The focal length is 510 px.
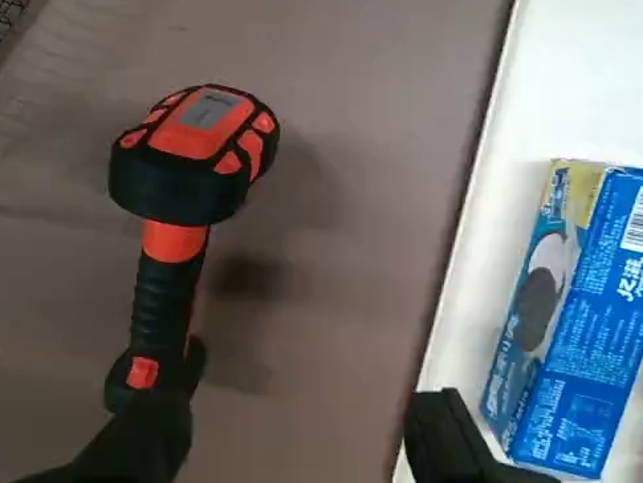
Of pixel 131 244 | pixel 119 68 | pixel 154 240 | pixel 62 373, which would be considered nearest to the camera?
pixel 154 240

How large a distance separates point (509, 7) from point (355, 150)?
12.2 centimetres

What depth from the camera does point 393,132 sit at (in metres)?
0.32

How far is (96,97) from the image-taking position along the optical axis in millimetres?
329

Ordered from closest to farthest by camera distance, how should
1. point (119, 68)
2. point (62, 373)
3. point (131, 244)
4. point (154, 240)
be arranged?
point (154, 240), point (119, 68), point (131, 244), point (62, 373)

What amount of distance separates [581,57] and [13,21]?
1.144ft

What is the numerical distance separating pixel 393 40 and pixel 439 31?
0.091 feet

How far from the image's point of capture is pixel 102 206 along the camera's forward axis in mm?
344

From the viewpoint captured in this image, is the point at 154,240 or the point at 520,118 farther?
the point at 520,118

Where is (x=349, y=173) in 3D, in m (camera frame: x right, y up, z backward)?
(0.018, 0.043, -0.325)

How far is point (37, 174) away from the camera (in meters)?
0.34

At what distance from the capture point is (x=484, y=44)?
0.988 ft

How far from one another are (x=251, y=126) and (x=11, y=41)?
0.568ft

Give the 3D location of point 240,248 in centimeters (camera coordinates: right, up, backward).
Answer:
(-5.3, -0.5, -34.2)

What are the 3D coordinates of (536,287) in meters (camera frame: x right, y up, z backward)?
(0.128, -0.027, -0.303)

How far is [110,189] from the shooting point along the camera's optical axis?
0.835 feet

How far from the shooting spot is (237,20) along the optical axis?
12.23 inches

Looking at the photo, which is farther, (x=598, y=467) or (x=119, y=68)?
(x=119, y=68)

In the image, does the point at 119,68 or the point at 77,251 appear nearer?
the point at 119,68

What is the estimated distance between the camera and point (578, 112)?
0.30m

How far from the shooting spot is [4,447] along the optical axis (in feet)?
1.28

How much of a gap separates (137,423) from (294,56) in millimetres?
250

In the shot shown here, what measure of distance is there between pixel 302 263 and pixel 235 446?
0.484 ft
